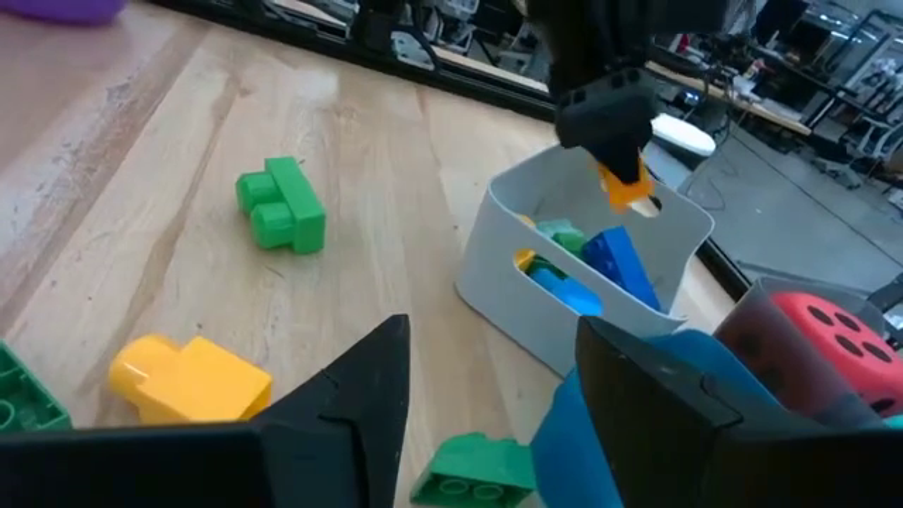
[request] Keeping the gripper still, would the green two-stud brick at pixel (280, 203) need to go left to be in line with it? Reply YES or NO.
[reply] NO.
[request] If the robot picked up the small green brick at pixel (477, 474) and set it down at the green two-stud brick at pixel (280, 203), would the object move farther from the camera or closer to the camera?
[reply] Farther.
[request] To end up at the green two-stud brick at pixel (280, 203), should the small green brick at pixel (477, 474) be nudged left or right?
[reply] Left.
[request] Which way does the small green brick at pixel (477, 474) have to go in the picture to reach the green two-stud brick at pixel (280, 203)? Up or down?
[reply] Up.
